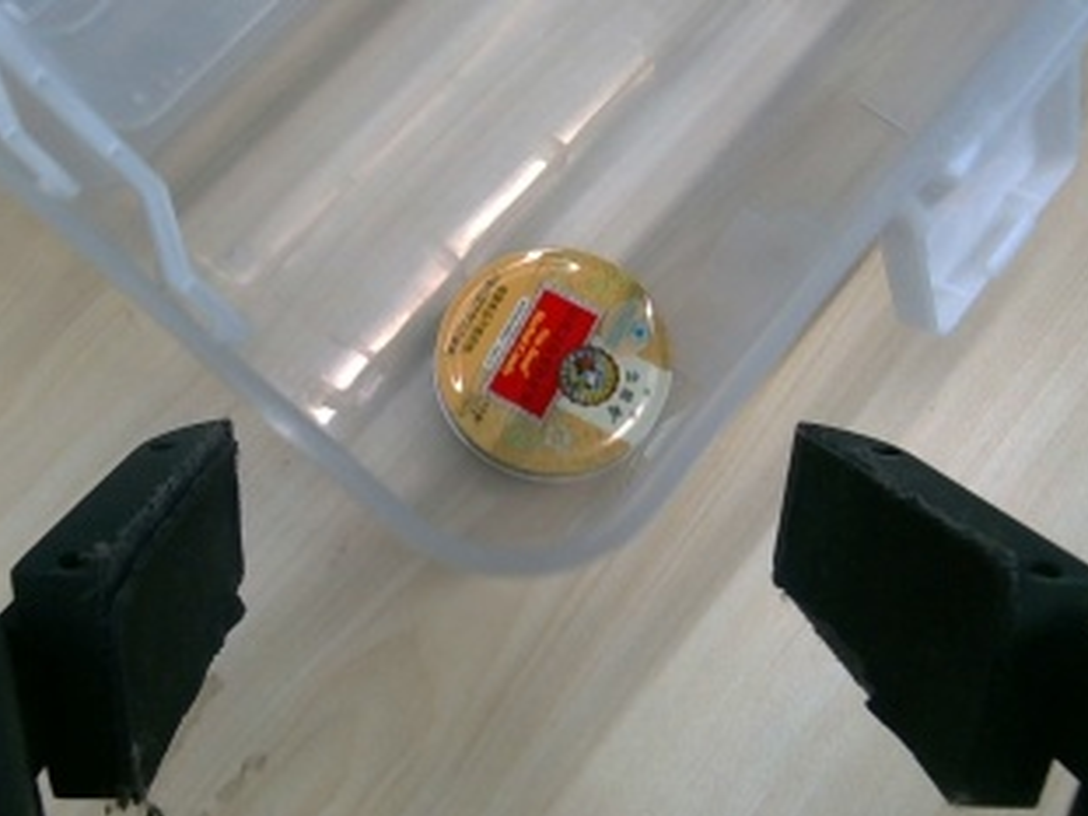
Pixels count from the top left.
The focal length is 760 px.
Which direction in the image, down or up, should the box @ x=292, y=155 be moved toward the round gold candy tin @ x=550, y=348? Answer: Down.
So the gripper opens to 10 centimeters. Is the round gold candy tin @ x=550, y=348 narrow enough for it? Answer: Yes.
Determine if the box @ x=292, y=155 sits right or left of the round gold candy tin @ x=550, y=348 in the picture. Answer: Left.
